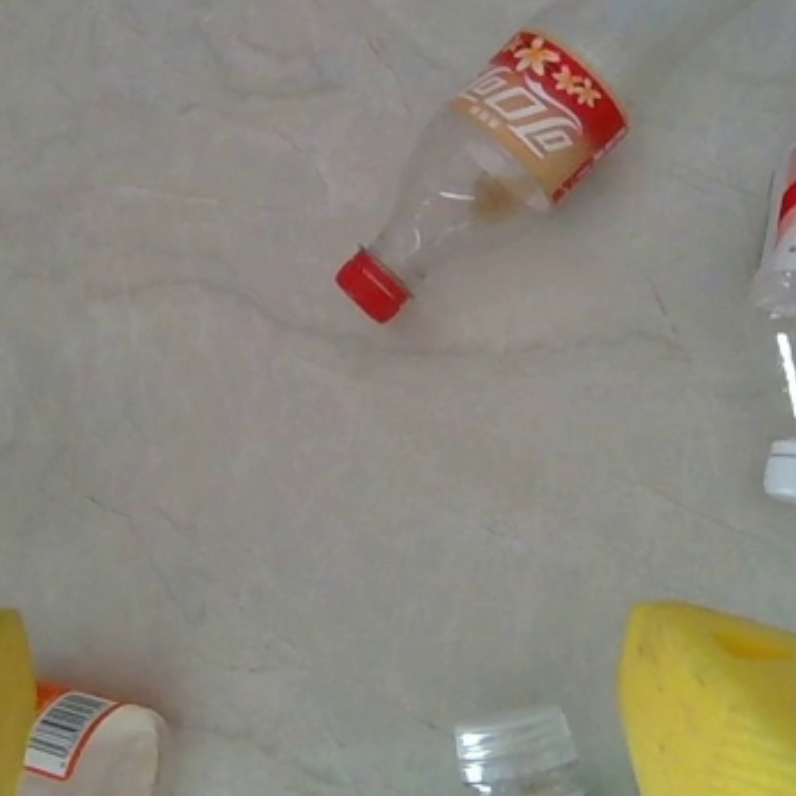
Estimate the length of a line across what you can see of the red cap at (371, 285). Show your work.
Physical size: about 2.8 cm
Edges: (348, 262), (396, 310)
Apparent size = sqrt((396 - 348)^2 + (310 - 262)^2) = 68 px
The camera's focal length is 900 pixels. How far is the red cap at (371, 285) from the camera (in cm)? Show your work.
Depth = focal length * physical size / apparent size = 900 * 2.8 / 68 = 37.1 cm
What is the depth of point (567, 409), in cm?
37.0
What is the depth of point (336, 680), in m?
0.373
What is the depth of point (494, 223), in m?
0.372
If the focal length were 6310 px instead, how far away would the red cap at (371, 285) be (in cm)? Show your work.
Depth = focal length * physical size / apparent size = 6310 * 2.8 / 68 = 259.8 cm
